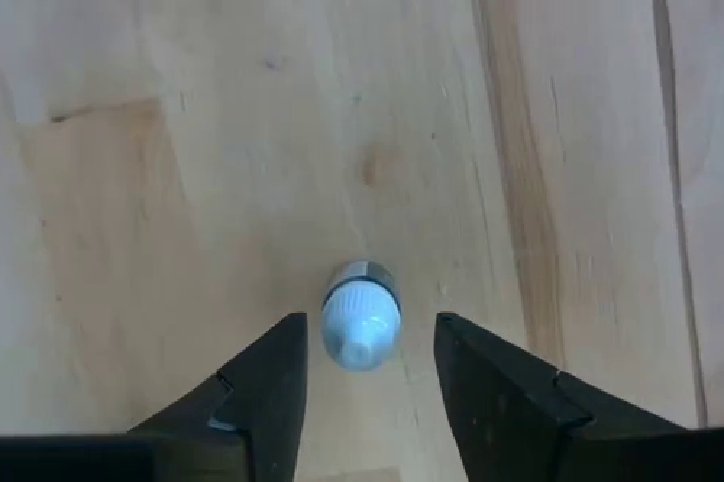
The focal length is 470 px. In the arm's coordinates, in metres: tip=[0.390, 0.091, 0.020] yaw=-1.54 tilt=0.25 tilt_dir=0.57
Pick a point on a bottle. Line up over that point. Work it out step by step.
Bottle: at (362, 303)
Where the gripper would land: (382, 337)
Gap right in the image ≈ -0.005 m
Gap up in the image ≈ 0.010 m
Image right, in the arm's axes = (cos(yaw), sin(yaw)) = (cos(-1.54), sin(-1.54)) = (0.031, -1.000)
Image up, in the arm's axes = (-sin(yaw), cos(yaw)) = (1.000, 0.031)
Move = gap right × image right + gap up × image up = -0.005 × (0.031, -1.000) + 0.010 × (1.000, 0.031) = (0.010, 0.005) m
Target = tip + move = (0.390, 0.091) + (0.010, 0.005) = (0.400, 0.096) m
Length of the move = √(0.010² + 0.005²) = 0.011 m
Lined up before moving (within 0.02 m)? 0.011 < 0.02, so yes
